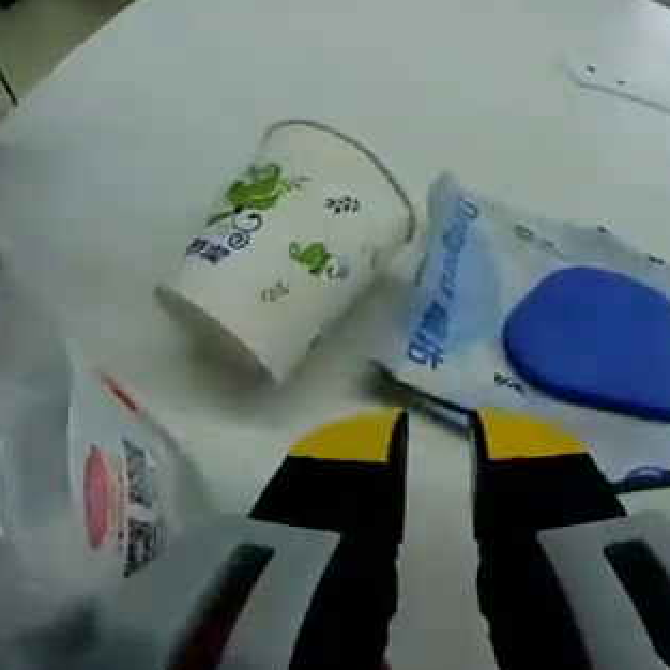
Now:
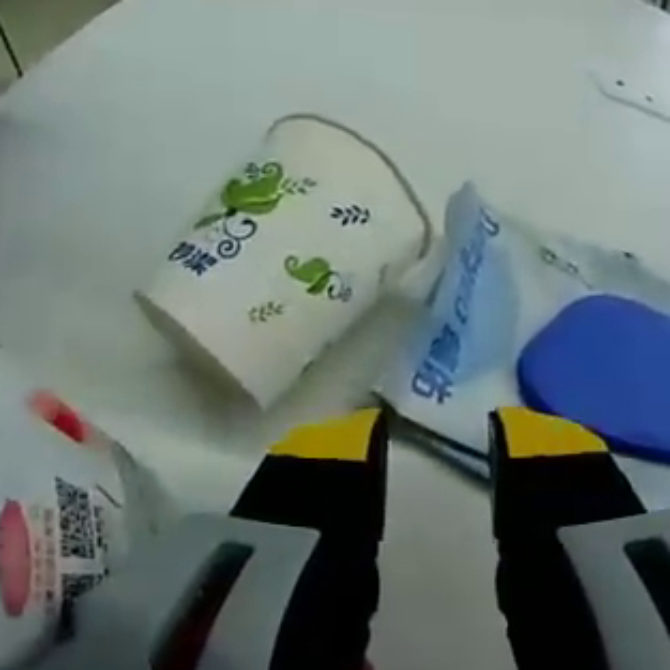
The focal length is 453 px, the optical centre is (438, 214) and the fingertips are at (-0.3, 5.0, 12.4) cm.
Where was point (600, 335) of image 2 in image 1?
[578, 302]
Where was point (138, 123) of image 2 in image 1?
[137, 136]
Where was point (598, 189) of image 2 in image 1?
[572, 171]
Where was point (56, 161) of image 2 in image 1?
[62, 181]
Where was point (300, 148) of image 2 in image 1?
[294, 150]
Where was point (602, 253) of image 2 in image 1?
[577, 229]
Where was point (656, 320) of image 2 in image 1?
[630, 287]
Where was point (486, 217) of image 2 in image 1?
[466, 202]
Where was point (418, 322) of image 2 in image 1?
[408, 299]
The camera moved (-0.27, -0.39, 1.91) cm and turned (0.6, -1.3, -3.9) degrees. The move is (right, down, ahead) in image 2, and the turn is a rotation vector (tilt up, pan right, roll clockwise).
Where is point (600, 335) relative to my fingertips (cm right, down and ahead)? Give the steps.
Match in image 1: (578, 302)
Lens distortion: too large to triangulate
Depth by eye ≈ 17.7 cm
Right of the camera ≈ 6.8 cm
Down from the camera ≈ 5.1 cm
From the fingertips = (right, down, depth) - fingertips = (6.8, 5.1, 17.7) - (-0.3, 5.0, 12.4) = (7.1, 0.1, 5.3) cm
Between the fingers? no
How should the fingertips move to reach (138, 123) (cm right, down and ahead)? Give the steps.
Match in image 1: (137, 136)
Lens distortion: large, but it mostly cancels out here
Corrected for the turn = (137, 136) rotated by (-0.6, 1.3, 3.9) degrees = (158, 122)
Parallax in x = 158 - 138 = 20 px
Pixels from centre = 158 - 438 = -280 px
Depth = (focal length · move right - pixels from centre · move ahead) / parallax = (453 · (-0.27) - (-280) · 1.91) / 20 = (-122.31 - (-534.8)) / 20 = 412.49 / 20 = 20.6 cm
Right of the camera ≈ -16.6 cm
Down from the camera ≈ -5.0 cm
From the fingertips = (right, down, depth) - fingertips = (-16.6, -5.0, 20.6) - (-0.3, 5.0, 12.4) = (-16.3, -10.0, 8.2) cm
Between the fingers? no
